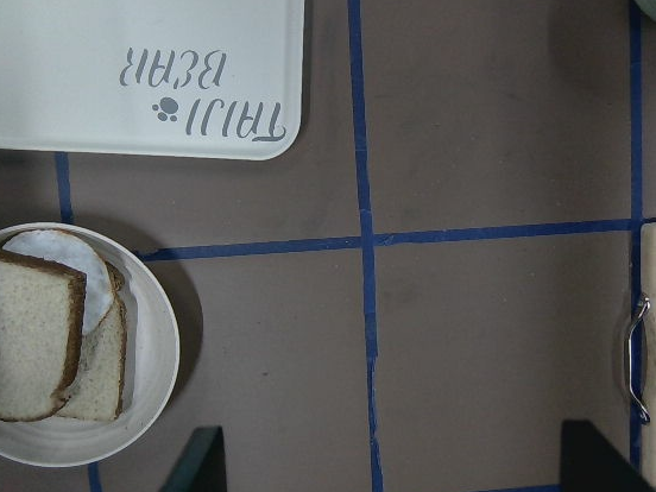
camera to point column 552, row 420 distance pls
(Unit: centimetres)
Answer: 48.5
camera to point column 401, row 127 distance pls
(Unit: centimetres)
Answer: 45.2
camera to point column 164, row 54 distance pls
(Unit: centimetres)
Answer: 44.0
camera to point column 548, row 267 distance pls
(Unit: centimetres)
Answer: 46.9
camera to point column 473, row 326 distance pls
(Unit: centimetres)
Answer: 47.4
